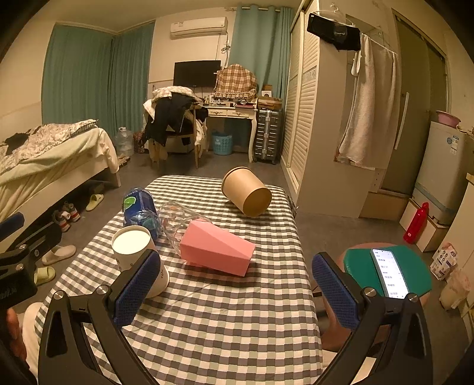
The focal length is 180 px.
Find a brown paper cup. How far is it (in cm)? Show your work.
Pixel: (242, 187)
Edges: (227, 172), (265, 210)
Span in pixels = √((265 - 227)² + (210 - 172)²) = 54 px
True span ≈ 11.8 cm
Depth = focal length · true span / span in pixels = 180 · 11.8 / 54 = 39.3 cm
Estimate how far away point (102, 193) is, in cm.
141.3
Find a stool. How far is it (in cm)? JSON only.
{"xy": [356, 261], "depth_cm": 33.4}
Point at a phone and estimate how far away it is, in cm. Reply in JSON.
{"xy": [387, 266], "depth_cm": 29.4}
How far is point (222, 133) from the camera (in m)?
2.559
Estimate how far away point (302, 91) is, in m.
1.558
